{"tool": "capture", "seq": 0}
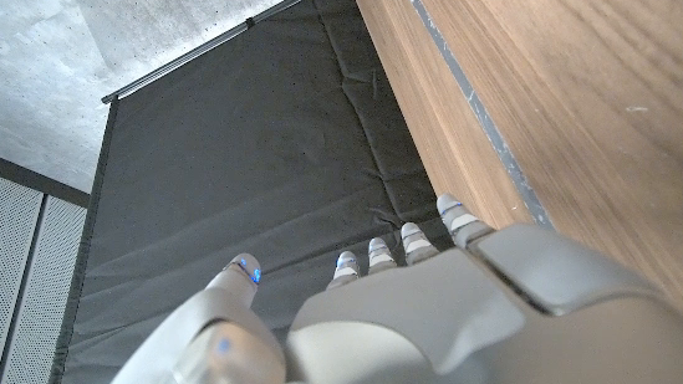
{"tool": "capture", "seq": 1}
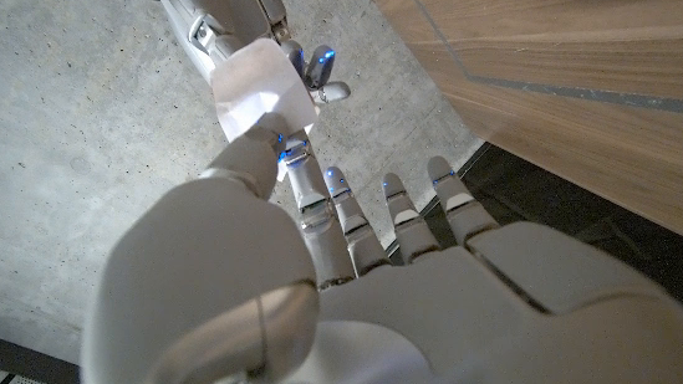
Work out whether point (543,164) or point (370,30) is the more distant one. point (370,30)
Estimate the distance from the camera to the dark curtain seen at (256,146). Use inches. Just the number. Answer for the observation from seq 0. 27.5
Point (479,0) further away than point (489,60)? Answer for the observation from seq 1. no
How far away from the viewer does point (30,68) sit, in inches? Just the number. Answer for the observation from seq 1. 25.9
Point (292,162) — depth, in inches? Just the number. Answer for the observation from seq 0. 25.5
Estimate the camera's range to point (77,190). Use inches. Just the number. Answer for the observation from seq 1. 30.6
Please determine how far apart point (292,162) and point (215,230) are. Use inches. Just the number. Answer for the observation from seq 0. 8.8
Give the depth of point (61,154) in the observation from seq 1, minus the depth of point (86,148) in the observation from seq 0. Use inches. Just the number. -17.2
